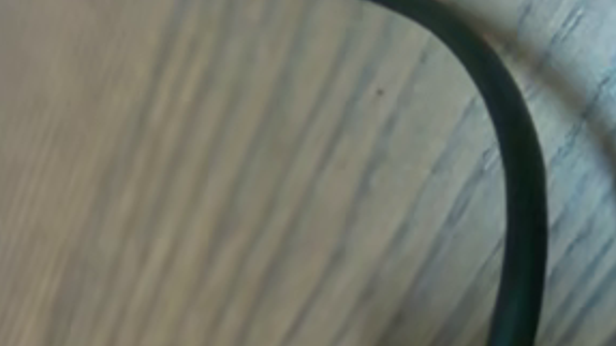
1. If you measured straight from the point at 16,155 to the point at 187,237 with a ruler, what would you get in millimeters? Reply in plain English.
Measured point to point, the point at 16,155 and the point at 187,237 are 83 mm apart.
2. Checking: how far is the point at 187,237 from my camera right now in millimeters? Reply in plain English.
In camera coordinates, the point at 187,237 has a depth of 169 mm.
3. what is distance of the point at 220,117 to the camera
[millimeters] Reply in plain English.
From the lens, the point at 220,117 is about 162 mm away.
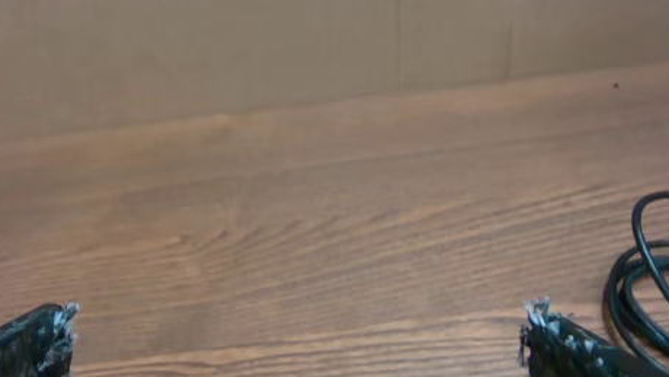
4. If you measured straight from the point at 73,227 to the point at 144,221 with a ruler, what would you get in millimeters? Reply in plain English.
Measured point to point, the point at 73,227 and the point at 144,221 are 66 mm apart.
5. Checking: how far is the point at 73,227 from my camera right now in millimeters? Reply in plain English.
In camera coordinates, the point at 73,227 has a depth of 417 mm.
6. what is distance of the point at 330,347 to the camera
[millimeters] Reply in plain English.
From the lens, the point at 330,347 is about 296 mm away.
